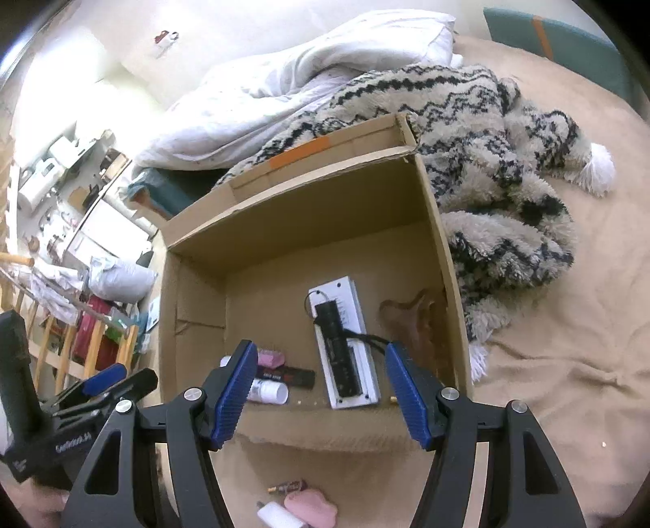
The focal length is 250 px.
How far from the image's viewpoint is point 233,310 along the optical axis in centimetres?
32.1

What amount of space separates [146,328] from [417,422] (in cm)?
184.9

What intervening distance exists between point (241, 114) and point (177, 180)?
0.769ft

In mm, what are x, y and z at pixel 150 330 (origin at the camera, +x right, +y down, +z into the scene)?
(-1166, 323, 1366)

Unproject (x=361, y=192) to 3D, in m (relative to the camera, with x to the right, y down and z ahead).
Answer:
(0.031, -0.072, 0.192)

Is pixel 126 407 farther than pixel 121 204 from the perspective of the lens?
No

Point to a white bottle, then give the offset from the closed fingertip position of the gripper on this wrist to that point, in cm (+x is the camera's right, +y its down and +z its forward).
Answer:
(269, 391), offset (-5.8, 7.9, 11.2)

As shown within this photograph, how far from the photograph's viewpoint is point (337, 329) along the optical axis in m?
0.21

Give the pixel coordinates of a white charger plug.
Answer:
(280,517)

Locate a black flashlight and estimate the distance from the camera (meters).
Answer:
(337, 353), 0.205 meters

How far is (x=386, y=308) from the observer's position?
0.749ft

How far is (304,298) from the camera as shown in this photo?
276 millimetres

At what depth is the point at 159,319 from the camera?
23.2cm

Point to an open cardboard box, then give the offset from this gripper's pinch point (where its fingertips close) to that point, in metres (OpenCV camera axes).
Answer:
(284, 211), offset (-0.035, -0.099, 0.084)

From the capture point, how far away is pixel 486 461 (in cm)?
13.4

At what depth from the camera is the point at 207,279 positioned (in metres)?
0.31

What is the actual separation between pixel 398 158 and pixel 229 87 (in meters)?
0.90

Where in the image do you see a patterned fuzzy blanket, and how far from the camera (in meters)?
[487, 142], 0.200 meters

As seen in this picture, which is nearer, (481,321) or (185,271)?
(481,321)

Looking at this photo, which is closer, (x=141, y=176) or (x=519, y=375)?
(x=519, y=375)

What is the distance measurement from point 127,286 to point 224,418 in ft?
6.78

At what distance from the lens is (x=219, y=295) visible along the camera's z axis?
1.063 feet
